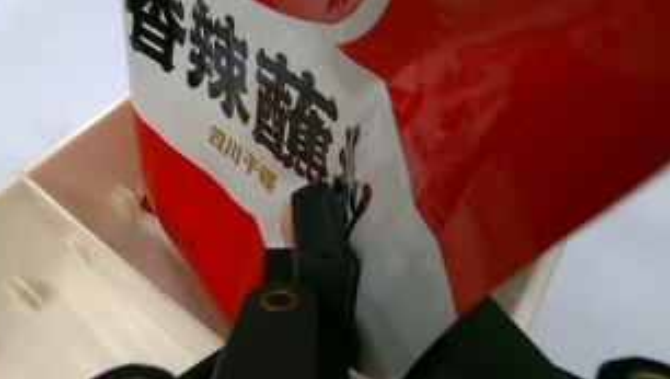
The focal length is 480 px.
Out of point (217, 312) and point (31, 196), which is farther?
point (217, 312)

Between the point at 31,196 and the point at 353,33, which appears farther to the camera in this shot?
the point at 31,196

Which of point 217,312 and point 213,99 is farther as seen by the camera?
point 217,312

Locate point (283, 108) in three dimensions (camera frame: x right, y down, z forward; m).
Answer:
(-0.010, -0.015, 0.090)

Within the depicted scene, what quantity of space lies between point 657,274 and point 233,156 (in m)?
0.200

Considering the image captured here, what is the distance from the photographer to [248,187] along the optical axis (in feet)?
0.365

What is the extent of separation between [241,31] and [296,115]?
0.020 metres

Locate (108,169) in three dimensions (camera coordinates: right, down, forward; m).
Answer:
(-0.086, -0.008, 0.175)

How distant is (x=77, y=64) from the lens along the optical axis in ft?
0.806

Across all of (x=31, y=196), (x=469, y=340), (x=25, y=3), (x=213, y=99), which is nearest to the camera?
(x=469, y=340)

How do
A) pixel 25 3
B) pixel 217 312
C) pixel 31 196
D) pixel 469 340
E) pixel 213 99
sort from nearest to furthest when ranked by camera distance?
pixel 469 340 → pixel 213 99 → pixel 31 196 → pixel 217 312 → pixel 25 3

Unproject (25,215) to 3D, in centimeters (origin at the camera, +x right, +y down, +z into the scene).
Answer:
(-10.5, 0.9, 15.2)

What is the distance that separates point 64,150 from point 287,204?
9.9cm

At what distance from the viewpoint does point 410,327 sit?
6.7cm

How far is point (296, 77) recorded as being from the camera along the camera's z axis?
85mm

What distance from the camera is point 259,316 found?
64 millimetres

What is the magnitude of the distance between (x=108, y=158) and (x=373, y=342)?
0.455 ft

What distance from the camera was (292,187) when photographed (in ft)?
0.320

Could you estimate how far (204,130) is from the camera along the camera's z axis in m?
0.118

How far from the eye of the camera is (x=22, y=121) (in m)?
0.221

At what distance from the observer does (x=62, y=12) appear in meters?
0.269

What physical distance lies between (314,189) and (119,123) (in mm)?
112

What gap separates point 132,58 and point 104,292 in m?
0.095
